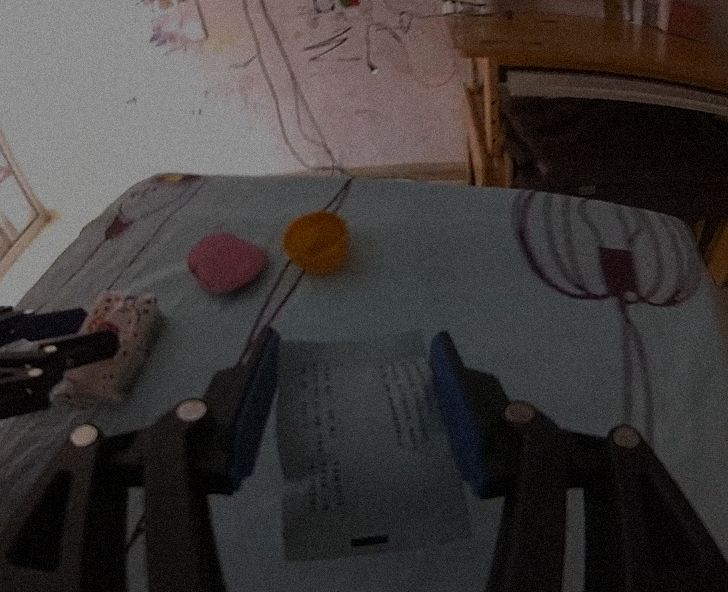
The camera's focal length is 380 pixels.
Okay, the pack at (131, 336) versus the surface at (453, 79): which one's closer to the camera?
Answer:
The pack at (131, 336)
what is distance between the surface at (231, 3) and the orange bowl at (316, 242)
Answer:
1466 mm
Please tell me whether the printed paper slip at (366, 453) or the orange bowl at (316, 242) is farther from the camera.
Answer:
The orange bowl
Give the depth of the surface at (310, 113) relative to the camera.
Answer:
1415 mm
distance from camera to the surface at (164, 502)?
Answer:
52 mm
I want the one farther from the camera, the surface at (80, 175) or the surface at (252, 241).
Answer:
The surface at (80, 175)
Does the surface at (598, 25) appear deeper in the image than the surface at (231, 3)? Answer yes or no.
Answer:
No
